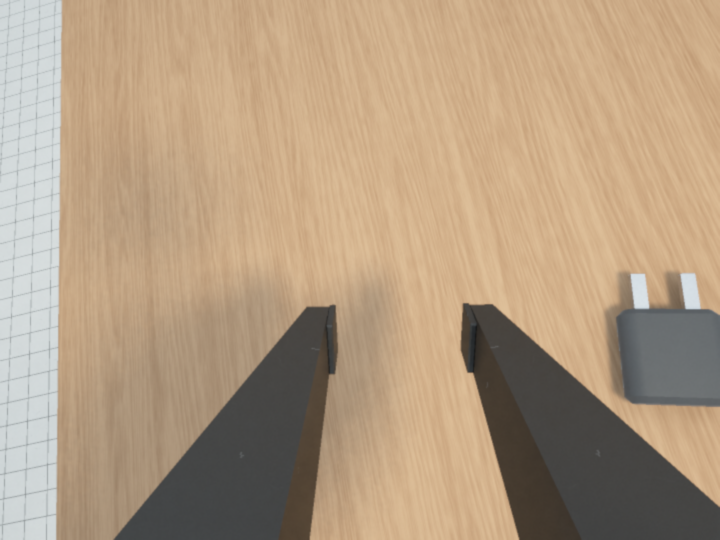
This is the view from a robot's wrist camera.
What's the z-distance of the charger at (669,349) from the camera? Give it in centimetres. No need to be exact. 23cm
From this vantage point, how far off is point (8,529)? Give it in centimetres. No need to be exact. 117cm
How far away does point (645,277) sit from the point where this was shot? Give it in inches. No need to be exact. 10in
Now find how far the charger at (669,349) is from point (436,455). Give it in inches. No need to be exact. 5in
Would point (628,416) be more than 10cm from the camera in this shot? Yes
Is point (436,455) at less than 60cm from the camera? Yes
